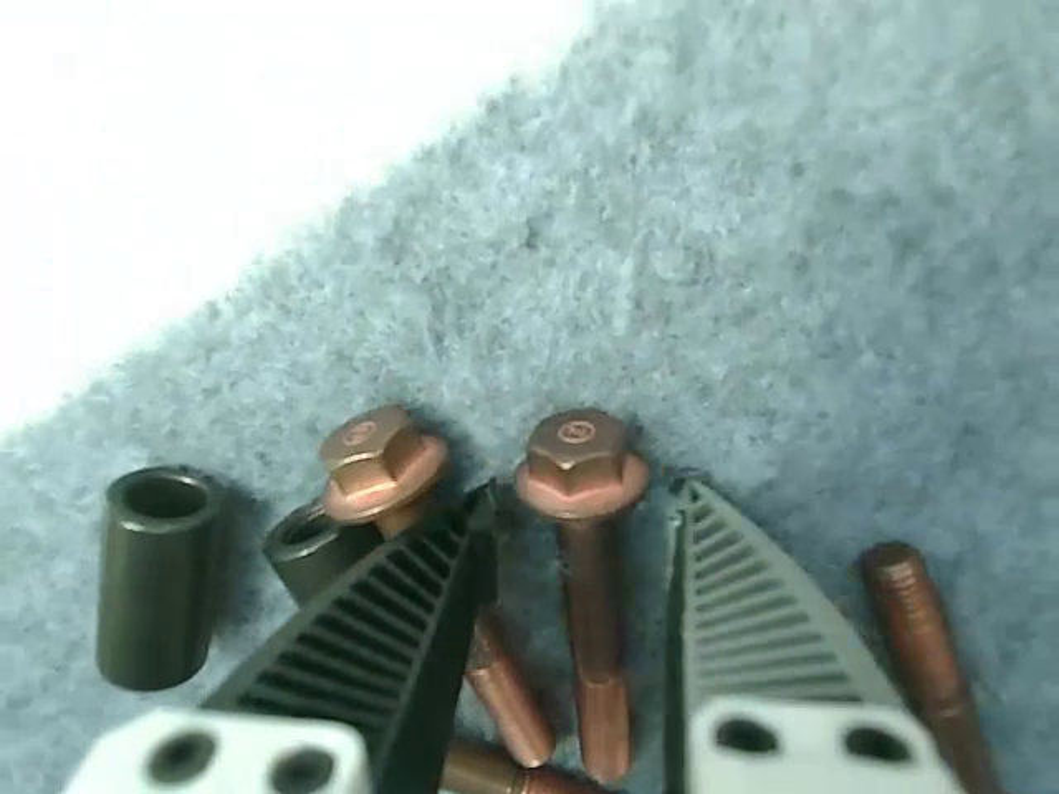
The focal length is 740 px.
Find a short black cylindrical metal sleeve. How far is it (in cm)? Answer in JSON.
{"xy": [162, 528], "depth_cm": 11.3}
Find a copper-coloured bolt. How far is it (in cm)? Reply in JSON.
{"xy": [579, 475], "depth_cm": 10.7}
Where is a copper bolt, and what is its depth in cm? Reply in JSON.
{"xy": [905, 599], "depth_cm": 12.1}
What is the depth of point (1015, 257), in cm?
10.7
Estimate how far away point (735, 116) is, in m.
0.103
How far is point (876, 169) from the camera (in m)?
0.104
